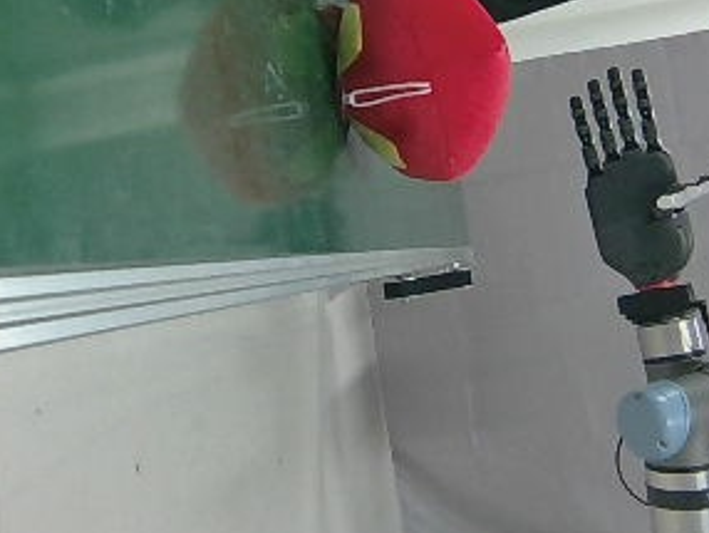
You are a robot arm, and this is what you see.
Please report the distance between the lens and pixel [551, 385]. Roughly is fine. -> 179 cm
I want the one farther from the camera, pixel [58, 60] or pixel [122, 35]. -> Pixel [122, 35]
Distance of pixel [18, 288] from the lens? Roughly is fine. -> 29 cm
